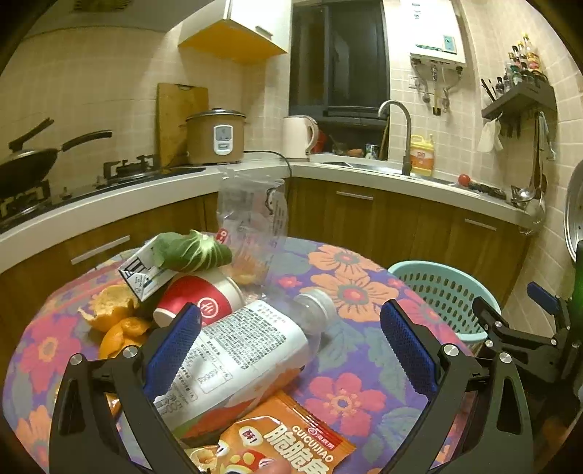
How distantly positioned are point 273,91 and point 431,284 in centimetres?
136.7

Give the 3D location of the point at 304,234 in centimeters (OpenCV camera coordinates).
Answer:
(5.4, -3.0, 97.0)

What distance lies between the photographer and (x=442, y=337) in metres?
0.194

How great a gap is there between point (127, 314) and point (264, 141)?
1295 mm

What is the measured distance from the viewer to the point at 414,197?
0.691 m

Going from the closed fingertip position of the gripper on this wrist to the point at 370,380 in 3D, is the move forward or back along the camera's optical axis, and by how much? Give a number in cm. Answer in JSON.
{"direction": "forward", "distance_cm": 2.9}

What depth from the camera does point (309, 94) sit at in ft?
4.453

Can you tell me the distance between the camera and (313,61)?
1249mm

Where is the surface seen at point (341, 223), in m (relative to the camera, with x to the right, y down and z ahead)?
(0.198, -0.072, 0.868)

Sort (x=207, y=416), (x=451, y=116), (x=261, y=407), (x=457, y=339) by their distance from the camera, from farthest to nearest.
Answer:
(x=451, y=116), (x=457, y=339), (x=261, y=407), (x=207, y=416)

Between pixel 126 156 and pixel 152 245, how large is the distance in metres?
0.912

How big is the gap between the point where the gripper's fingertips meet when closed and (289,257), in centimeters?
22.6

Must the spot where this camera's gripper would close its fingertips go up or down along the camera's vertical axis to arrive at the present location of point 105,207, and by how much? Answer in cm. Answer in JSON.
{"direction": "up", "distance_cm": 10.0}

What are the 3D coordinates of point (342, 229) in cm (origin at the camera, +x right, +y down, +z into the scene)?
(20.3, -4.8, 87.6)

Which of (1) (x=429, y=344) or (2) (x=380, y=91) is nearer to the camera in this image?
(1) (x=429, y=344)

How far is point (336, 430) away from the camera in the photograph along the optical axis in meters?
0.119

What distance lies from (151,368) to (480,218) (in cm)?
89.4

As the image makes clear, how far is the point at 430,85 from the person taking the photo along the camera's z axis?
86.0 cm

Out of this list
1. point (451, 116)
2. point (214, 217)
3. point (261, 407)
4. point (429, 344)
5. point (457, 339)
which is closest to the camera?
point (429, 344)

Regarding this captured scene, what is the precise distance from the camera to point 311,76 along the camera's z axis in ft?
4.285

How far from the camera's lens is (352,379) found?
16.3cm

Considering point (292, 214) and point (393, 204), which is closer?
point (393, 204)

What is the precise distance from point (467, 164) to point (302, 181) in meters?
0.984

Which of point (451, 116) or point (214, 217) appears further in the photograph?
point (451, 116)

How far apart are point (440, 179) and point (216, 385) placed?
130.4cm

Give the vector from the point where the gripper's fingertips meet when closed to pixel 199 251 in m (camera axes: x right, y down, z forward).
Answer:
(-0.081, -0.027, 0.056)

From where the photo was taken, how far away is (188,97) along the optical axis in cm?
88.6
